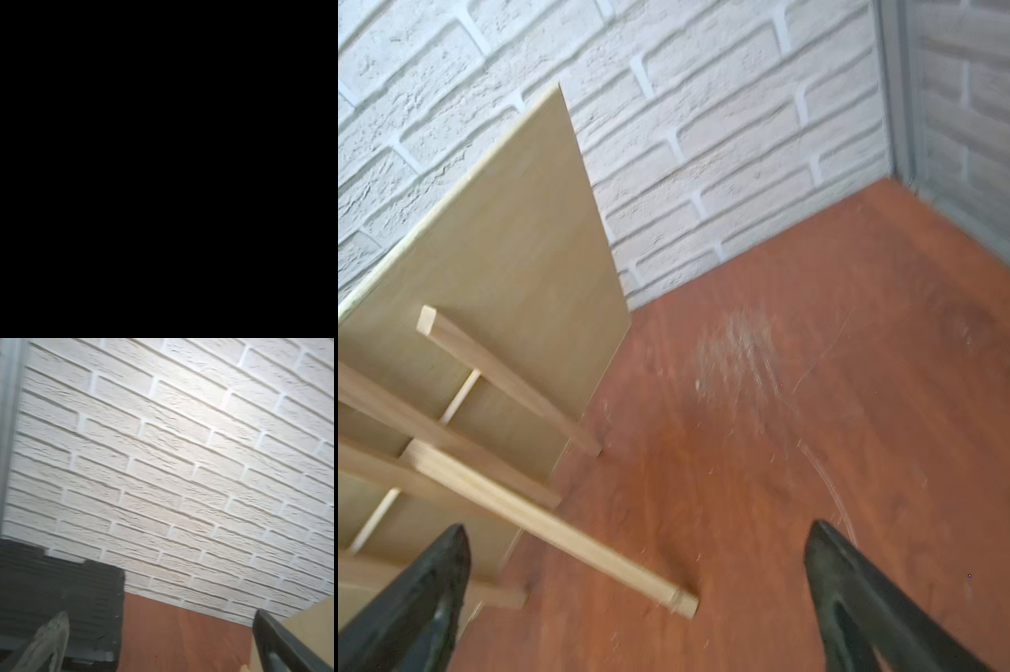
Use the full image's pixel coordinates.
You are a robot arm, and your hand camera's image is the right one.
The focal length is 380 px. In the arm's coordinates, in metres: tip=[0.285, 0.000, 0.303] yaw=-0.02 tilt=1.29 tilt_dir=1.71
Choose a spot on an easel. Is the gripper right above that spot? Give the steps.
Easel: pixel (416, 423)
Going straight down, the gripper lands at: (842, 670)
Gap right in the picture ≈ -0.154 m
Gap up in the picture ≈ 0.084 m
Picture right, in the arm's axes = (cos(yaw), sin(yaw)) = (cos(-0.02), sin(-0.02)) = (1.000, -0.020)
Picture up, in the arm's axes = (-sin(yaw), cos(yaw)) = (0.020, 1.000)
Move = gap right * picture right + gap up * picture up = -0.154 * (1.000, -0.020) + 0.084 * (0.020, 1.000) = (-0.152, 0.087) m
New position = tip + move = (0.285, 0.000) + (-0.152, 0.087) = (0.133, 0.087) m
Length of the move = sqrt((-0.152)^2 + 0.087^2) = 0.175 m
Lined up (within 0.02 m)? 0.175 >= 0.02, so no
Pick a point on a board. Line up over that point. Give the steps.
Board: pixel (516, 232)
Going straight down, the gripper lands at: (842, 670)
Gap right in the picture ≈ -0.089 m
Gap up in the picture ≈ 0.188 m
Picture right, in the arm's axes = (cos(yaw), sin(yaw)) = (cos(-0.02), sin(-0.02)) = (1.000, -0.020)
Picture up, in the arm's axes = (-sin(yaw), cos(yaw)) = (0.020, 1.000)
Move = gap right * picture right + gap up * picture up = -0.089 * (1.000, -0.020) + 0.188 * (0.020, 1.000) = (-0.085, 0.190) m
New position = tip + move = (0.285, 0.000) + (-0.085, 0.190) = (0.200, 0.190) m
Length of the move = sqrt((-0.085)^2 + 0.190^2) = 0.208 m
Already lined up (within 0.02 m)? 0.208 >= 0.02, so no
